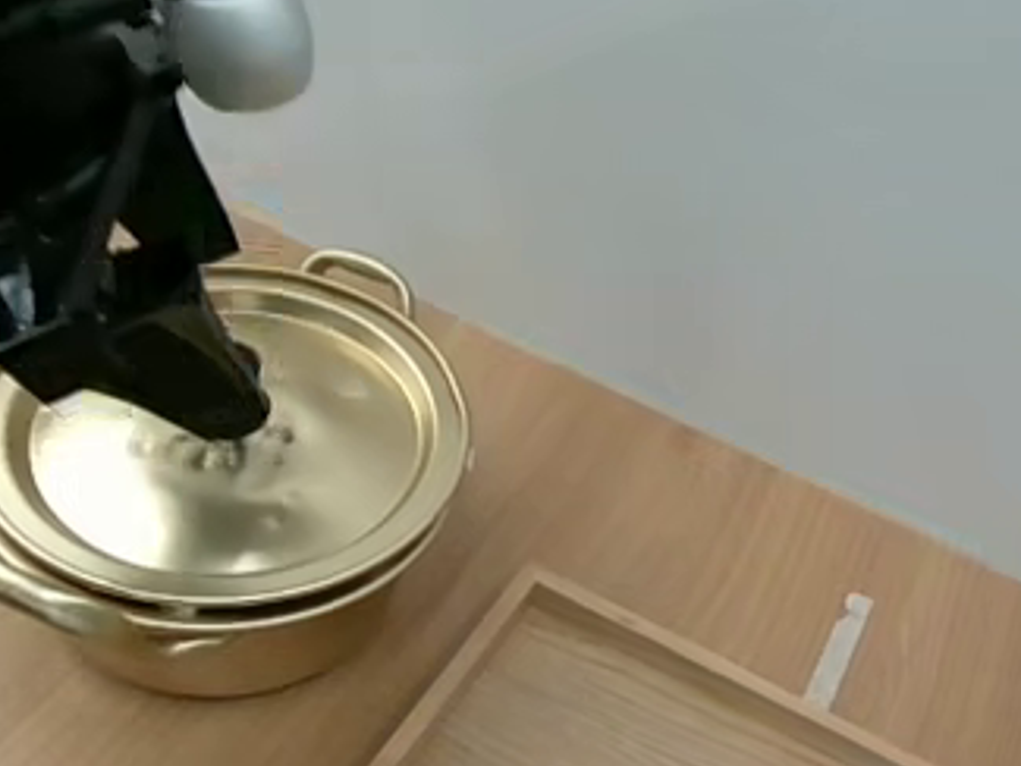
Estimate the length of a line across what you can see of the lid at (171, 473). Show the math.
Real size ~ 16.7 cm
Endpoints: (17, 544), (437, 352)
Size in the image = sqrt((437 - 17)**2 + (544 - 352)**2) = 462 px
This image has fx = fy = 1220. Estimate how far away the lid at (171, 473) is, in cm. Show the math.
Distance = focal length * real size / size in the image = 1220 * 16.7 / 462 = 44.1 cm
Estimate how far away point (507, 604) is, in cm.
47.6
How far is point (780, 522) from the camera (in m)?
0.583
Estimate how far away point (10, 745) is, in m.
0.412
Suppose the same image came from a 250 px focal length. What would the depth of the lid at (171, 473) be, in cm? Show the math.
Distance = focal length * real size / size in the image = 250 * 16.7 / 462 = 9.0 cm
